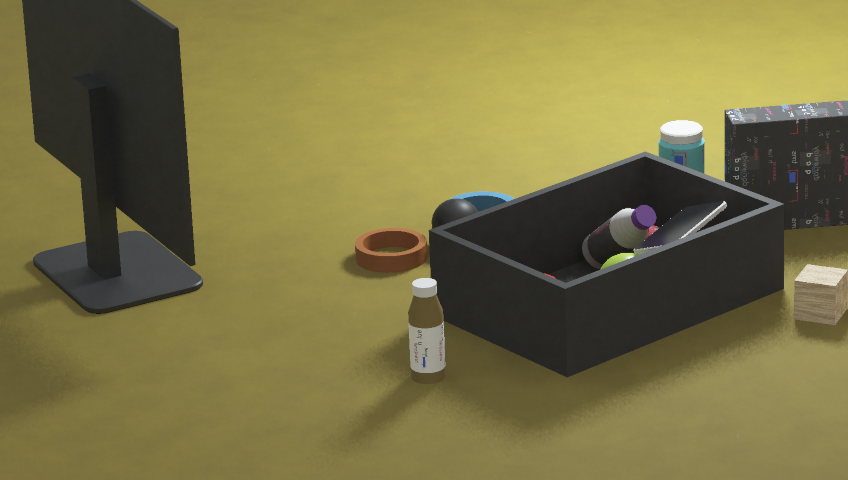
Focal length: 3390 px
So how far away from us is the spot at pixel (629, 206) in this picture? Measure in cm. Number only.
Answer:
454
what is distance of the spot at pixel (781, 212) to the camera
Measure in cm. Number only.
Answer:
436
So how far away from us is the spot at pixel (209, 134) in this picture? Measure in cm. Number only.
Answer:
500
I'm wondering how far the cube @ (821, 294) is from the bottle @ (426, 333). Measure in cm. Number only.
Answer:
52
